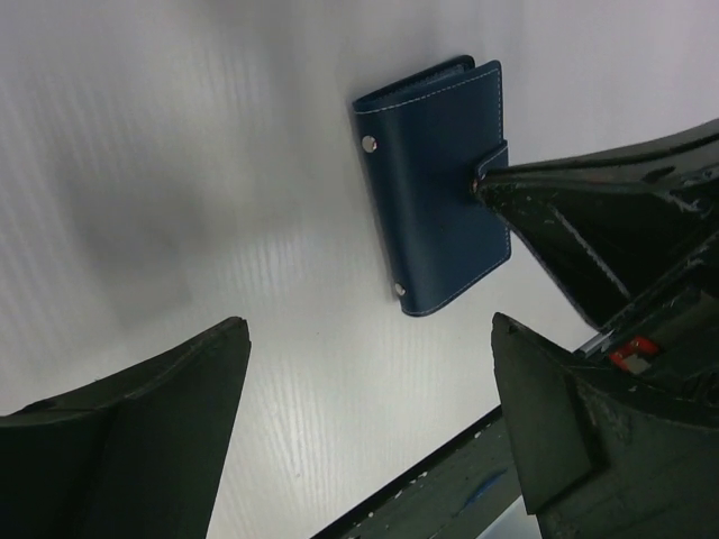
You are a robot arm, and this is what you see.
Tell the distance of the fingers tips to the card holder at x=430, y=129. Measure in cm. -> 9
